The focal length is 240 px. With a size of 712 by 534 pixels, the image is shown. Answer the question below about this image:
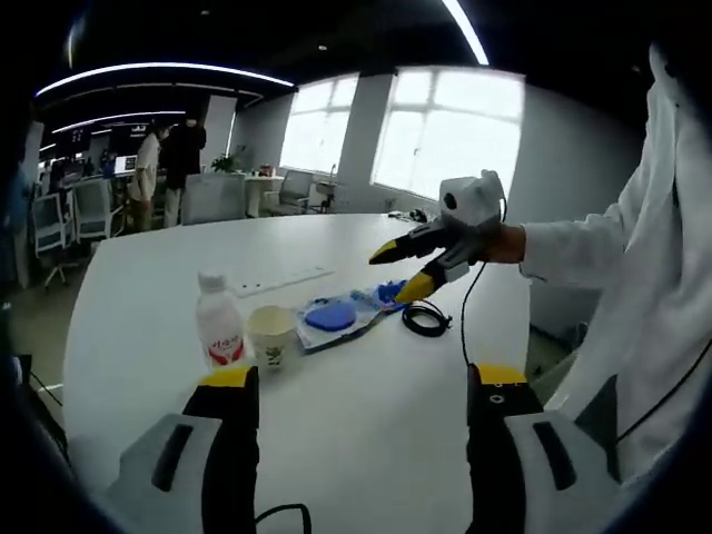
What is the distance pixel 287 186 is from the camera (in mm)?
3064

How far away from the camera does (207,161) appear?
4.286 m

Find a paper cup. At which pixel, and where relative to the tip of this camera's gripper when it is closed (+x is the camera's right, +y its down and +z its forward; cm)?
(270, 336), offset (-11.9, 4.4, 15.8)

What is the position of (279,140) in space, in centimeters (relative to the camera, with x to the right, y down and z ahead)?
(-170.2, -253.4, 410.4)

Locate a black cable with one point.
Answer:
(427,320)

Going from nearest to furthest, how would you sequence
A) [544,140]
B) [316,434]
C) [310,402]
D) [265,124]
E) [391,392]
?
[316,434] → [310,402] → [391,392] → [544,140] → [265,124]

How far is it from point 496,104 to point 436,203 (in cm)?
142.1

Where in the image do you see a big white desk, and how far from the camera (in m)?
(367, 424), 0.261 m

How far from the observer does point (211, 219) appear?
1.352 metres

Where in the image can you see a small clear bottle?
[219,324]

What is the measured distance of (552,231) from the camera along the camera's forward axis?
0.247 m

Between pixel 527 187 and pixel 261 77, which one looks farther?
pixel 261 77

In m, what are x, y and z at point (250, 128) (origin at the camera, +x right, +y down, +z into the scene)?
(-2.857, -3.468, 4.743)

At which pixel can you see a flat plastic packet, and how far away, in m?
(338, 317), 0.457 m

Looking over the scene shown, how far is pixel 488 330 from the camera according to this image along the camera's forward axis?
0.526m

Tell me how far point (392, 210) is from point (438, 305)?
94.34 inches

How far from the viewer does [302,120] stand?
368.0 cm

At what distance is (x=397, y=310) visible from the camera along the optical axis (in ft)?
1.797

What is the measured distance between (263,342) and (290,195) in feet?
10.170

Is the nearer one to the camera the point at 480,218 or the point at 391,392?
the point at 480,218

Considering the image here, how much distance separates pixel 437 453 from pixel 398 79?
356.8 cm

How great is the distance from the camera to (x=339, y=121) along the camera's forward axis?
317.2 cm
